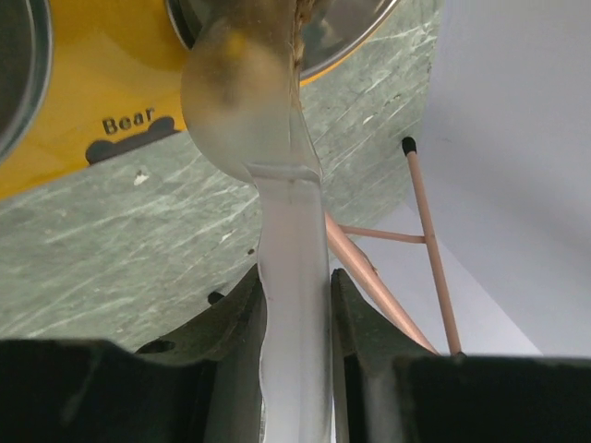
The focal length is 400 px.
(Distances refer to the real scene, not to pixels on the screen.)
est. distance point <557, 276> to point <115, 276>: 22.3 inches.
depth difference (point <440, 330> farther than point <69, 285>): 25.5 inches.
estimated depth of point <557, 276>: 21.6 inches.
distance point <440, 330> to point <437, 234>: 9.3 inches.
